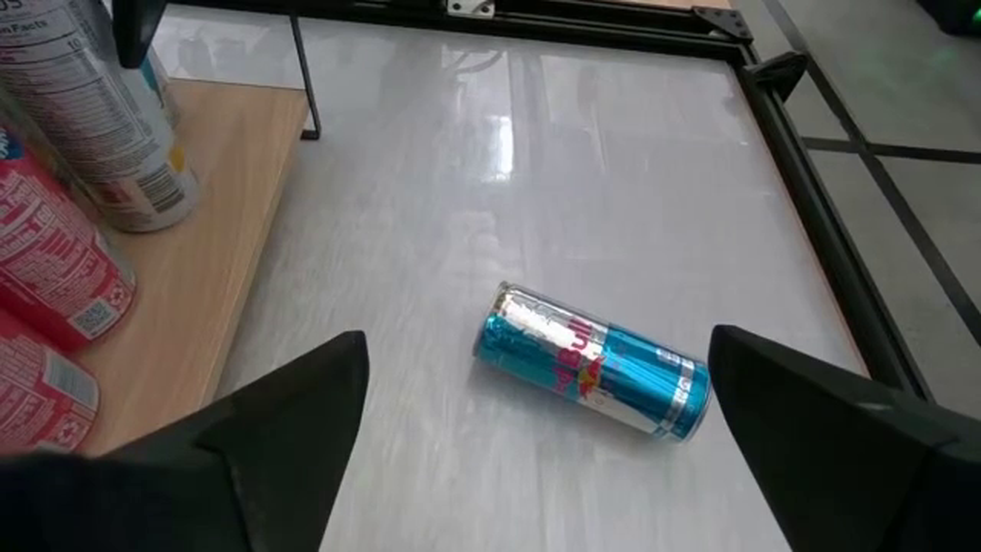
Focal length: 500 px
Prompt: Along the tool's pointing axis, how far past the tip is the blue can near (x=595, y=365)?
Response: 15.5 centimetres.

Prompt: Is the blue can near (x=595, y=365) left or right of the robot hand?
Response: Right.

Prompt: Operator here: in the gripper camera, should I jog up or down to aim at the blue can near (x=595, y=365)?
Response: Down.

